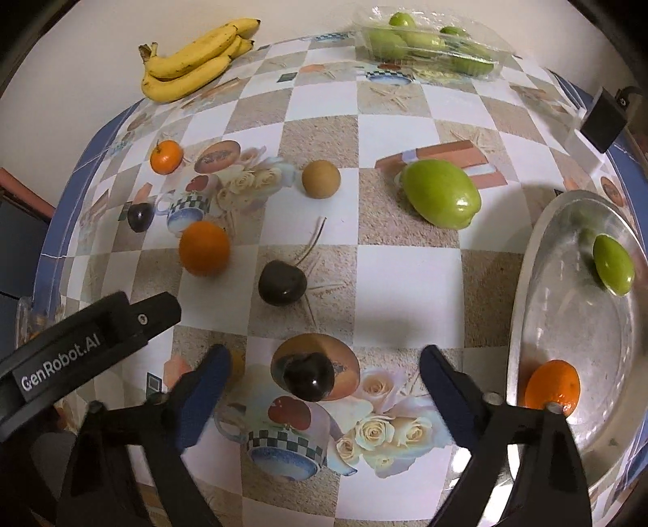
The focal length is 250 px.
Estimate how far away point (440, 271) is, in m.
0.140
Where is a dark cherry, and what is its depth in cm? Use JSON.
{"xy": [308, 375], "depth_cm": 11.9}
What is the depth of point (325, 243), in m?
0.158
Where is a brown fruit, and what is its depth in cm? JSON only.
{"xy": [320, 179], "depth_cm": 14.8}
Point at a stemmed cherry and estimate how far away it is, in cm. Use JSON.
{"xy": [282, 282], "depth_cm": 13.5}
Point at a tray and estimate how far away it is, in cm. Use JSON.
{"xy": [522, 307], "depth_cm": 9.5}
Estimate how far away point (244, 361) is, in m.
0.147
